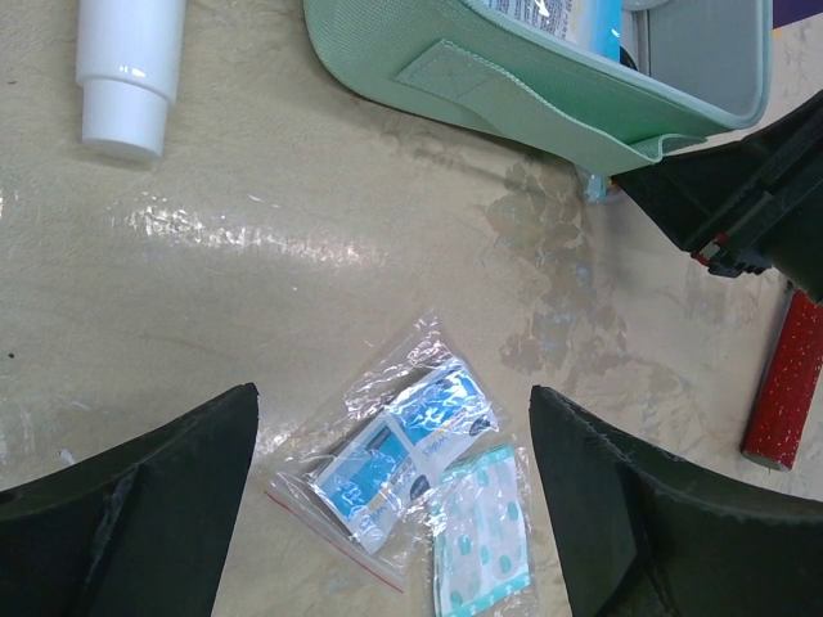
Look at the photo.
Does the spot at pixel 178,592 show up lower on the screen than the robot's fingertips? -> yes
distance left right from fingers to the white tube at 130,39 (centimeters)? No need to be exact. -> left 9 centimetres
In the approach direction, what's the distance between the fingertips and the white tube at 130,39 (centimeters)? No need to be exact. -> ~10 centimetres
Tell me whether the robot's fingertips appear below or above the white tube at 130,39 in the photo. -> below
